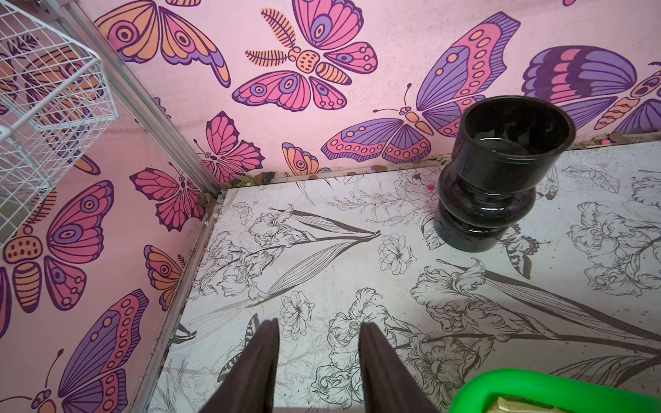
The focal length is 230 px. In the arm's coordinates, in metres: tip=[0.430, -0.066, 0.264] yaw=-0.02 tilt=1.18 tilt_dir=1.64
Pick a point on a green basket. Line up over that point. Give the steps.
Green basket: at (575, 396)
Where the gripper would land: (363, 384)
Gap right in the image ≈ 0.162 m
Gap up in the image ≈ -0.015 m
Image right, in the arm's axes = (cos(yaw), sin(yaw)) = (cos(-0.02), sin(-0.02)) = (1.000, -0.020)
Image up, in the arm's axes = (-sin(yaw), cos(yaw)) = (0.020, 1.000)
Move = gap right * image right + gap up * image up = 0.162 * (1.000, -0.020) + (-0.015) * (0.020, 1.000) = (0.162, -0.018) m
Goal = tip + move = (0.430, -0.066) + (0.162, -0.018) = (0.592, -0.084) m
Length of the move = sqrt(0.162^2 + (-0.018)^2) = 0.163 m
Lined up already (within 0.02 m)? 0.163 >= 0.02, so no
